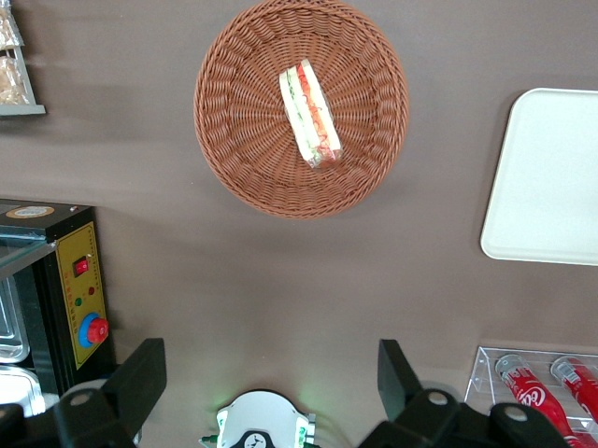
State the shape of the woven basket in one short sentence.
The woven basket is round.

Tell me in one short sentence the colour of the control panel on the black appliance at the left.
The control panel is yellow.

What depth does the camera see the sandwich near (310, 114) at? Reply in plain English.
The sandwich near (310, 114) lies at roughly 45.5cm from the camera.

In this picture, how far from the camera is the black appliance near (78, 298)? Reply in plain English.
The distance between the camera and the black appliance near (78, 298) comes out to 56.8cm.

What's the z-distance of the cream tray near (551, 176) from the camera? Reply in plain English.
Along the camera's viewing axis, the cream tray near (551, 176) is 55.6cm out.

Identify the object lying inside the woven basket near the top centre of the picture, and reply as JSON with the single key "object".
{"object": "sandwich"}

